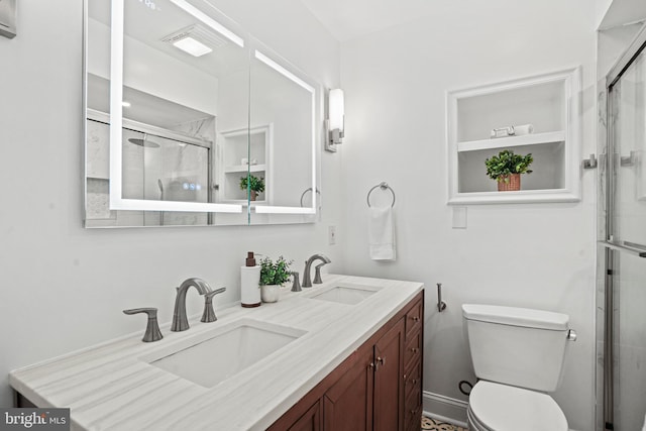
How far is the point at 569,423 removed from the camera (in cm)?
176

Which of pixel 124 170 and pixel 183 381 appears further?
pixel 124 170

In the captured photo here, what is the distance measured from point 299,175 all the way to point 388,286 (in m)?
0.80

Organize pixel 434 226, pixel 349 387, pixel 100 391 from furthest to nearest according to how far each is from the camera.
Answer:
pixel 434 226 → pixel 349 387 → pixel 100 391

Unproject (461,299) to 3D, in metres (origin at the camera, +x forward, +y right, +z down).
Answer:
(1.99, 0.83, 0.50)

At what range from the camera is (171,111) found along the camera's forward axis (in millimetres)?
1180

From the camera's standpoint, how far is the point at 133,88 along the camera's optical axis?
105 centimetres

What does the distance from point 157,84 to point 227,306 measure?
880mm

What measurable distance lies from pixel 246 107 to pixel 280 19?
24.7 inches

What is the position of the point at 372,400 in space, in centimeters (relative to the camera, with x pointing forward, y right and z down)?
(119, 18, 66)

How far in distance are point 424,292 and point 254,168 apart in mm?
1287

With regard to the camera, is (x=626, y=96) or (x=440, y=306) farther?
(x=440, y=306)

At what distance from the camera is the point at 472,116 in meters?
2.12

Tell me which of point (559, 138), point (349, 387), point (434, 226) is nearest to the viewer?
point (349, 387)

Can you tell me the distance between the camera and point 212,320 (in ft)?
3.91

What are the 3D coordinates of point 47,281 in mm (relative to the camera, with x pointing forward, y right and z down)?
(863, -709, 169)

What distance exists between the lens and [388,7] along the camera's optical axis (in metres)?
2.03

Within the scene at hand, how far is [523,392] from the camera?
5.08 feet

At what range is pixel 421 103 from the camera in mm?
2111

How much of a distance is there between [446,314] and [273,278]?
1184 millimetres

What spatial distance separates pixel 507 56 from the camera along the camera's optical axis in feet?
6.22

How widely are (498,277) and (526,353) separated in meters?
0.42

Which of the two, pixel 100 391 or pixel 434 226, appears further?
pixel 434 226
